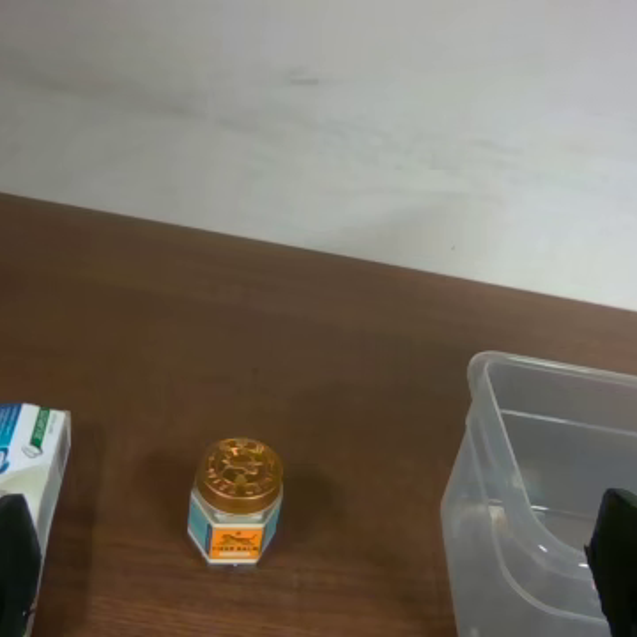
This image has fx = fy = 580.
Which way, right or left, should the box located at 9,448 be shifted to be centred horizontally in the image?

right

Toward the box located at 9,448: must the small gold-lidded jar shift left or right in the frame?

left

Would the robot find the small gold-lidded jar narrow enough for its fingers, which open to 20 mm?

no

